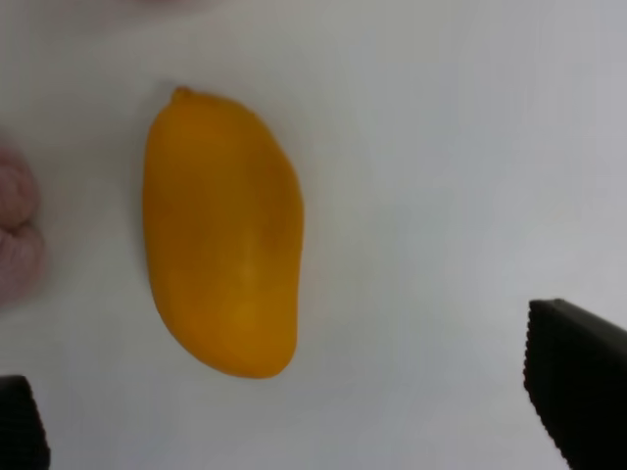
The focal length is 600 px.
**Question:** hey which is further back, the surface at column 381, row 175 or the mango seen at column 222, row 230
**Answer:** surface at column 381, row 175

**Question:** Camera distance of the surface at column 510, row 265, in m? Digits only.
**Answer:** 0.275

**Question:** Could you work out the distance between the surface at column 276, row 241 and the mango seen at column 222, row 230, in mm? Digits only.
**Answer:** 26

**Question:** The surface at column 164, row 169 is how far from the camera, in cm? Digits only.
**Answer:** 23.9

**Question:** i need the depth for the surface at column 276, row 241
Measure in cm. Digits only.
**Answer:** 25.5

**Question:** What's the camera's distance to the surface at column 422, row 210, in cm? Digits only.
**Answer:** 27.6

